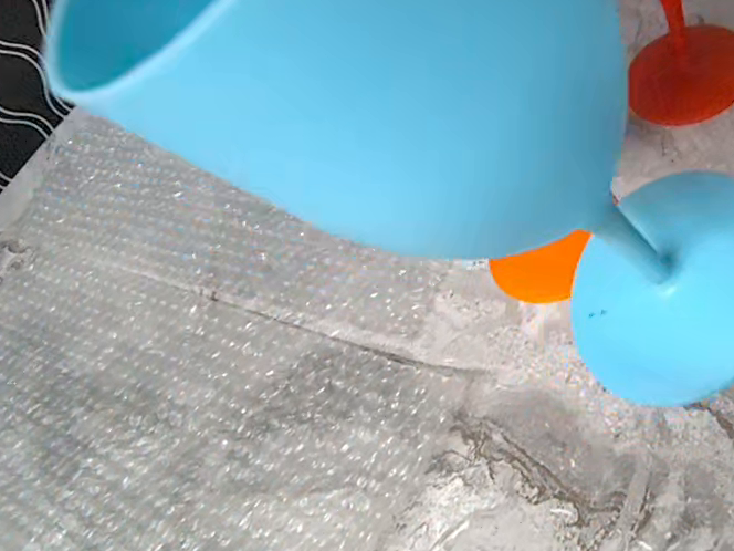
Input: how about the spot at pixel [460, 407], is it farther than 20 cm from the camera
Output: Yes.
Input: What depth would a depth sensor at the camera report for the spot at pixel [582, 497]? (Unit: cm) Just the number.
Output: 30.3
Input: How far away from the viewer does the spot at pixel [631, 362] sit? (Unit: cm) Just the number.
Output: 25.5
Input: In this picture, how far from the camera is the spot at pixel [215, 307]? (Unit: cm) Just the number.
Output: 49.6
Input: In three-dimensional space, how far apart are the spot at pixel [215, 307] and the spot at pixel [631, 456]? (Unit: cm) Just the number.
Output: 28.3
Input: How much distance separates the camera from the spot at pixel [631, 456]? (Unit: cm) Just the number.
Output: 30.0
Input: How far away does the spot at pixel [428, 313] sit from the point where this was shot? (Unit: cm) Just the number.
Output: 40.5
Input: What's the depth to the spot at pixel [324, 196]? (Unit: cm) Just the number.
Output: 15.9
